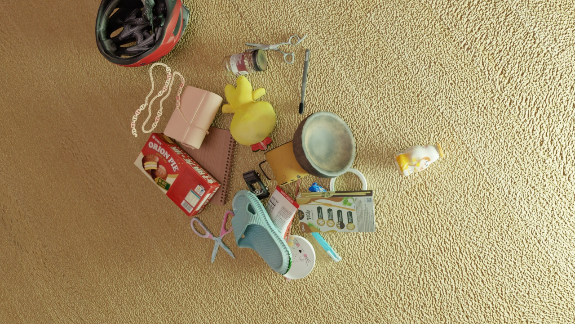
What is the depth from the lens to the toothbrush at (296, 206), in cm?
106.6
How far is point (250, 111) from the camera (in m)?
1.03
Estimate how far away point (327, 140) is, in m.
0.96
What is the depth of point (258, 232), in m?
1.01
